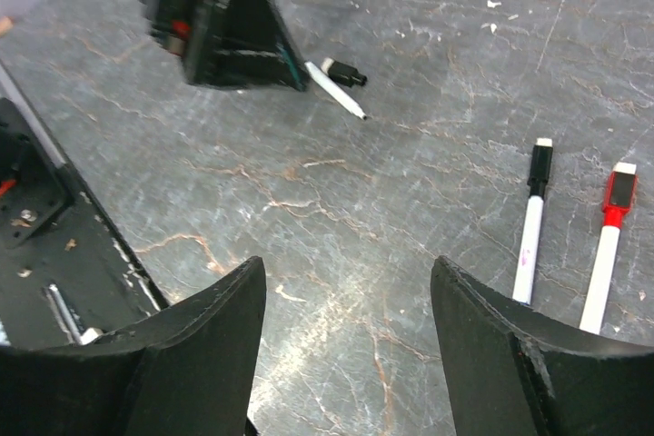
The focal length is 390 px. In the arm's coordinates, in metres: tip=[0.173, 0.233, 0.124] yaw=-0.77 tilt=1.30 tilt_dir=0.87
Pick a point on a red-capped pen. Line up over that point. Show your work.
Red-capped pen: at (620, 186)
Going straight down, the gripper lands at: (396, 312)
Error right in the image ~ 0.139 m
Error up in the image ~ 0.065 m
Image right, in the arm's axes = (cos(yaw), sin(yaw)) = (cos(-0.77), sin(-0.77)) = (0.718, -0.696)
Image up, in the arm's axes = (-sin(yaw), cos(yaw)) = (0.696, 0.718)
Move = error right * image right + error up * image up = 0.139 * (0.718, -0.696) + 0.065 * (0.696, 0.718) = (0.145, -0.050) m
Target = tip + move = (0.173, 0.233) + (0.145, -0.050) = (0.318, 0.183) m
Length of the move = sqrt(0.145**2 + (-0.050)**2) = 0.153 m
Lined up before the move (within 0.02 m)? 0.153 >= 0.02, so no
